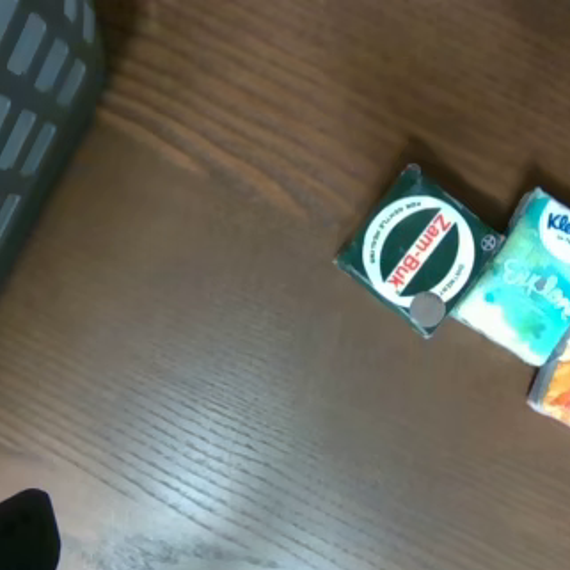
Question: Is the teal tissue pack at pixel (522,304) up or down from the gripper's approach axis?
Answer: down

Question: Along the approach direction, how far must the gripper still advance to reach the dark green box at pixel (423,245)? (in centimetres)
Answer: 20.1 centimetres

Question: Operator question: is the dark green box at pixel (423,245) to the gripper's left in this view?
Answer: no

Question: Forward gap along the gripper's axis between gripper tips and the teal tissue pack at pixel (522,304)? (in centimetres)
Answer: 18.5 centimetres

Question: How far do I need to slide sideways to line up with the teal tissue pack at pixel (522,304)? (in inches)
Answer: right: 3.8 inches

